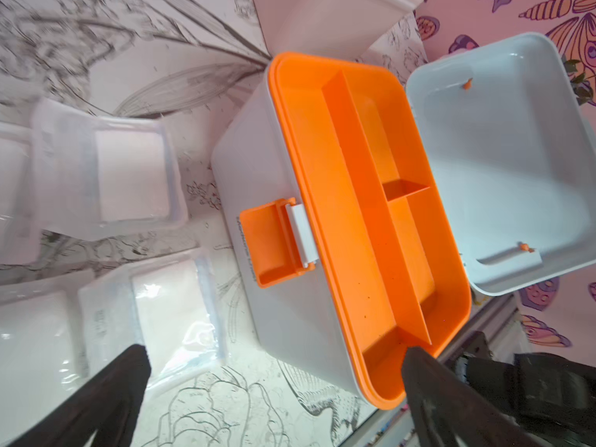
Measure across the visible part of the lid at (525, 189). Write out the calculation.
Real span ≈ 22.0 cm
Edges: (478, 48), (554, 276)
Apparent span = sqrt((554 - 478)^2 + (276 - 48)^2) = 240 px
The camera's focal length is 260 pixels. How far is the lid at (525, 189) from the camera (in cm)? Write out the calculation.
Depth = focal length * real span / apparent span = 260 * 22.0 / 240 = 23.8 cm
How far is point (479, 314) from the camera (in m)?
0.50
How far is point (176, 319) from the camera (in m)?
0.22
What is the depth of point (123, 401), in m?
0.08
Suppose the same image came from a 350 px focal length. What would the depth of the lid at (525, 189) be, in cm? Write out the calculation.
Depth = focal length * real span / apparent span = 350 * 22.0 / 240 = 32.1 cm
